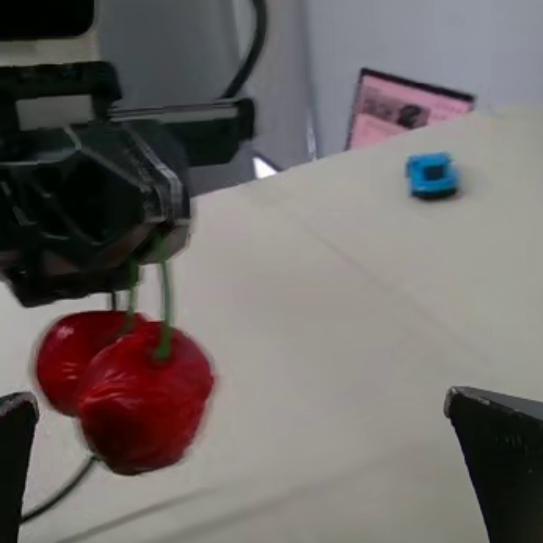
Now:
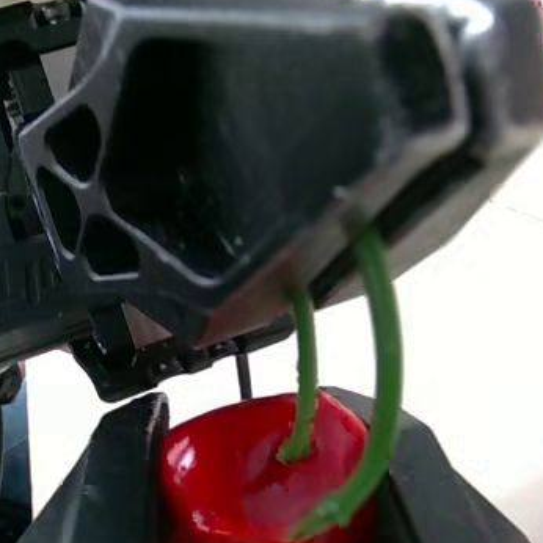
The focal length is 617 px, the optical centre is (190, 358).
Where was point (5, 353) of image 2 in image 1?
moved
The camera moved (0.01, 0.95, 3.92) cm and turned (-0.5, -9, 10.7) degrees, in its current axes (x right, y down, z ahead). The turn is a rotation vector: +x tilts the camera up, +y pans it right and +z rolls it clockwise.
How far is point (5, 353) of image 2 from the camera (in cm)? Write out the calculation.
Same point in image 1: it moved, so can't triangulate
Depth by eye ≈ 10.7 cm
